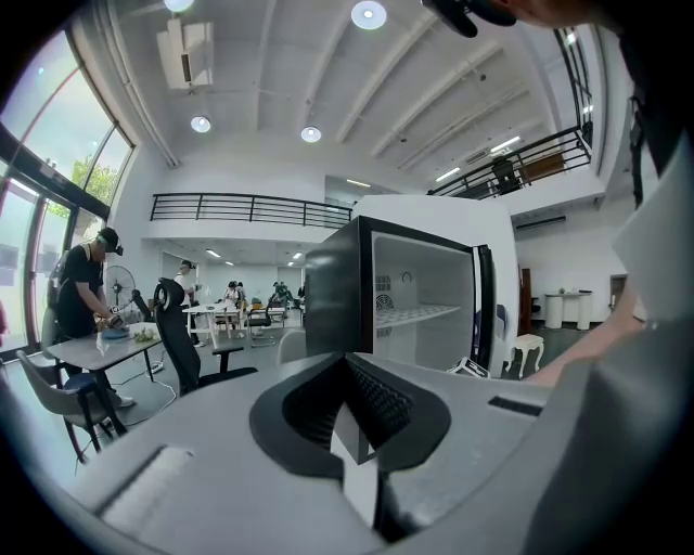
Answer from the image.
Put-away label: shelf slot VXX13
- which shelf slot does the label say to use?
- The label says shelf slot VXX13.
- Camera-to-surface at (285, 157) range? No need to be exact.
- 404 cm.
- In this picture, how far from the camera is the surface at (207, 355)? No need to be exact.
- 213 cm.
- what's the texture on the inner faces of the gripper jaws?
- Small raised ridges or bumps
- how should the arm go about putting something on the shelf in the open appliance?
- Come in through the open front, keep clear of the side walls, and set the item down gently on the shelf.
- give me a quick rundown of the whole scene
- It's a bright, white-walled hall with a high ceiling, round hanging lights and a railed upper level. A small dark fridge-like unit stands open in front of the gripper. On the left someone in a cap is working at a table by tall windows, with more people and desks further back.
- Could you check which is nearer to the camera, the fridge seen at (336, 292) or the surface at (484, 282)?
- The fridge seen at (336, 292).
